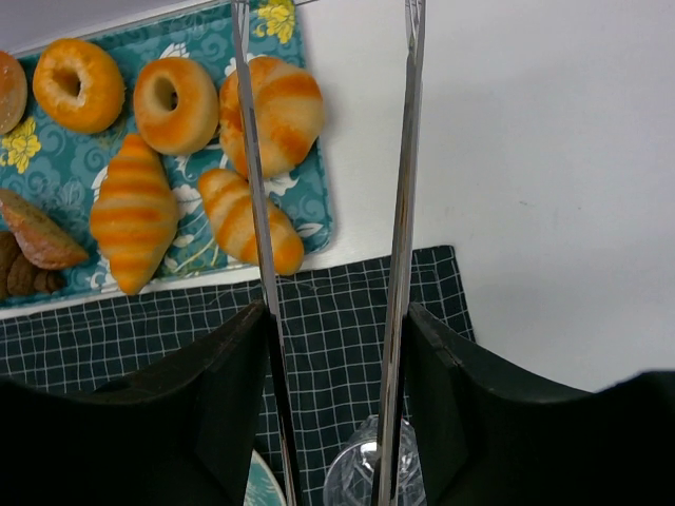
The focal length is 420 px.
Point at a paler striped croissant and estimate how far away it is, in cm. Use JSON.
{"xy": [134, 211], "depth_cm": 36.7}
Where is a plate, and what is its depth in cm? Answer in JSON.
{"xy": [55, 166], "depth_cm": 43.8}
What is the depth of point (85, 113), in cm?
40.0
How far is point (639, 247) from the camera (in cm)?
35.3
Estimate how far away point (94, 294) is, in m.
0.425
